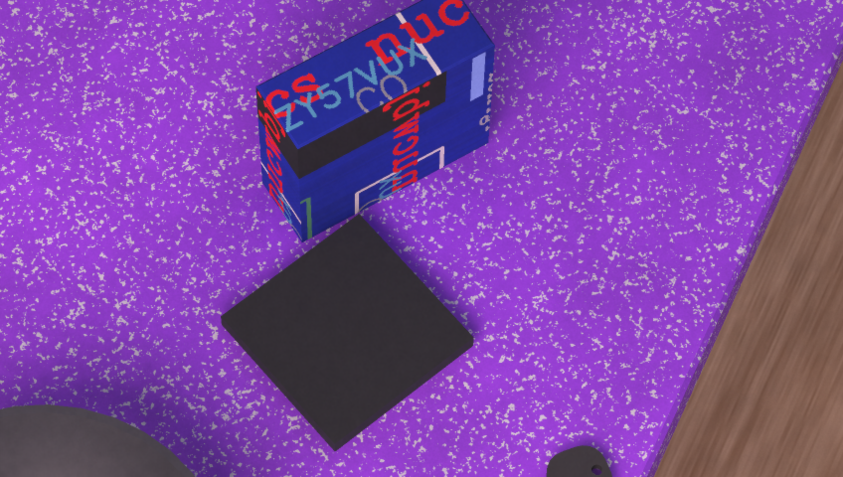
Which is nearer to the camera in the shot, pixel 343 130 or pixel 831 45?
pixel 343 130

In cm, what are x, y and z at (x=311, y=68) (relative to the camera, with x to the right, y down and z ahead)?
(-3.8, -6.0, 114.4)

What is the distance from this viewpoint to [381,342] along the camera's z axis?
117.3cm

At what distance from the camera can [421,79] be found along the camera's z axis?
1143mm

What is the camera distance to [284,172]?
116.7cm

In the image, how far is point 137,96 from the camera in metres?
1.224

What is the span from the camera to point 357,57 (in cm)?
114.7

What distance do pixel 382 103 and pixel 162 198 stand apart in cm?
11.0

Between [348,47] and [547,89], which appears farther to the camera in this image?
[547,89]

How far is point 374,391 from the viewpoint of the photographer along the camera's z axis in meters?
1.165

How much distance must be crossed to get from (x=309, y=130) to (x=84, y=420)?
126 mm

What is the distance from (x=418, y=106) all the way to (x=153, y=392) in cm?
13.9

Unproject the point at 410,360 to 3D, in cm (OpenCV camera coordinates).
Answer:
(-0.4, 4.3, 117.0)

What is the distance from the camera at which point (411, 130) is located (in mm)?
1170

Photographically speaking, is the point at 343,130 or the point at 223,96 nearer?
the point at 343,130

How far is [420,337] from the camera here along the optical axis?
117.4cm

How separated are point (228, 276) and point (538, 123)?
13.0 centimetres

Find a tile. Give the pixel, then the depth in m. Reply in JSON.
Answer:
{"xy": [347, 332], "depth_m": 1.175}
